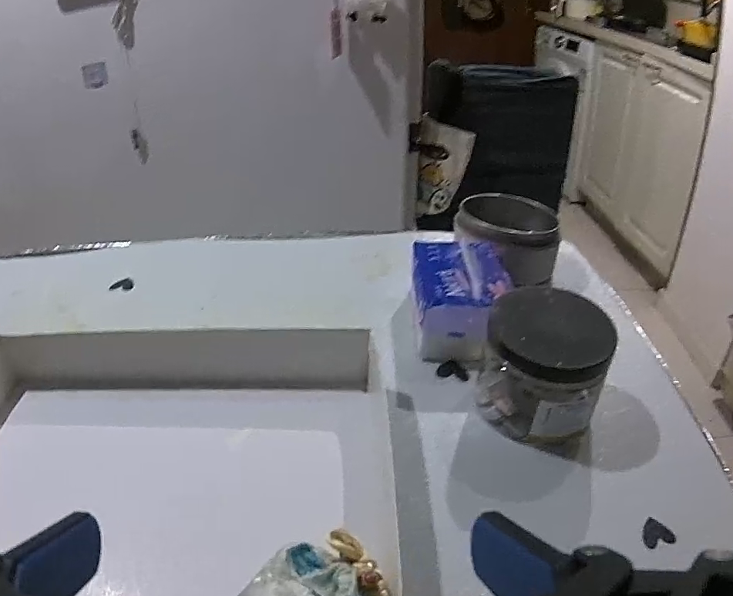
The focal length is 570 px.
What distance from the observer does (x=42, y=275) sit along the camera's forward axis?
0.598 meters

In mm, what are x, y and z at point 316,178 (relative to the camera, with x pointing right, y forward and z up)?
(-108, 1275, 271)

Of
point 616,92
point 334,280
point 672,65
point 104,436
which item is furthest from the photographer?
point 616,92

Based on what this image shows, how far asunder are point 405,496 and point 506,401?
0.102 metres

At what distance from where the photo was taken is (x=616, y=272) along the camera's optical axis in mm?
2192

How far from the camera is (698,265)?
172.3 cm

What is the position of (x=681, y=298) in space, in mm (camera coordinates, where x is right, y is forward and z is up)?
(1129, 1829, 35)

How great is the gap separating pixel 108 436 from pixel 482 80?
1.134m

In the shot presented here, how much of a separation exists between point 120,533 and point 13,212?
1210 mm

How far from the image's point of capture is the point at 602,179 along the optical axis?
246.6 cm

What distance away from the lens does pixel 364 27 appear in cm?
109.8

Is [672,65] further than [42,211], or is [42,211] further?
[672,65]

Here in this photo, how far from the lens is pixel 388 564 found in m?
0.278

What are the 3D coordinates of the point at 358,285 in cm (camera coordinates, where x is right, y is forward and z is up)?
(-0.8, 58.0, 1.3)

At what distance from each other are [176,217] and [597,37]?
207.8 centimetres

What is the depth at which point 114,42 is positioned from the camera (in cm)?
105.8

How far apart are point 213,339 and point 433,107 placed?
101.6 cm

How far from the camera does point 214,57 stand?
3.629 feet

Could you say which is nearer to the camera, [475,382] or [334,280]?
[475,382]

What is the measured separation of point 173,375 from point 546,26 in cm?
304.6

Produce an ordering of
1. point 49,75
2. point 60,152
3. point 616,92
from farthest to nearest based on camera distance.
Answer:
point 616,92 → point 60,152 → point 49,75

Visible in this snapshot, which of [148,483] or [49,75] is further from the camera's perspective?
[49,75]

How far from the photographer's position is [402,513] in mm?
347
